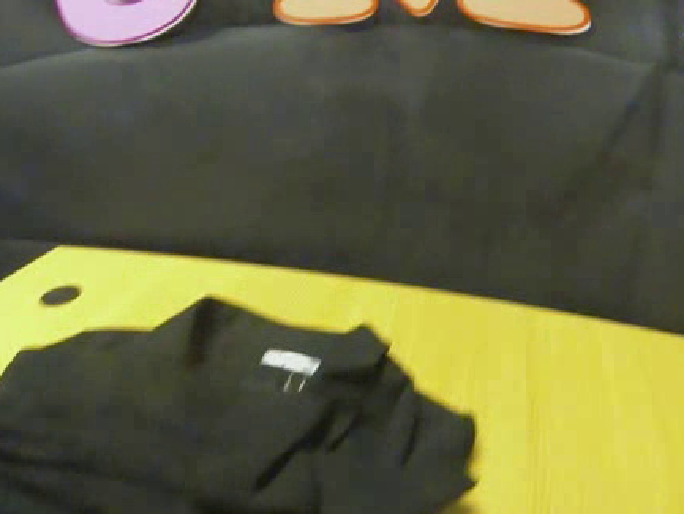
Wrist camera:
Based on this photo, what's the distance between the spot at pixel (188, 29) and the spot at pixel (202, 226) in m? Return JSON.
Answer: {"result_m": 0.314}
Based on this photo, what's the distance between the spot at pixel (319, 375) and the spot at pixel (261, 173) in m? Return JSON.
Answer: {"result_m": 0.383}
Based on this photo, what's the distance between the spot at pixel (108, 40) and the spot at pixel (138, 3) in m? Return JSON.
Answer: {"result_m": 0.077}
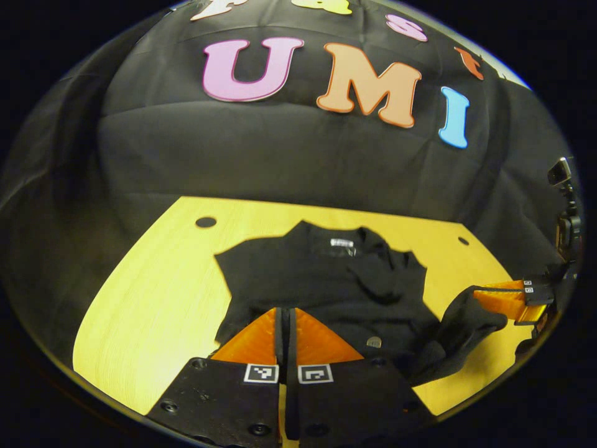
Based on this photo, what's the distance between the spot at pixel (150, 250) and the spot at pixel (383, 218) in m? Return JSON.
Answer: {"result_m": 0.585}
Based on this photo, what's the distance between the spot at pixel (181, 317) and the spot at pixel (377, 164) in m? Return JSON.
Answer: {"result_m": 0.663}
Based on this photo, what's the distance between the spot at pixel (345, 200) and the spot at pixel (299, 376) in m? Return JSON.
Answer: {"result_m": 0.625}
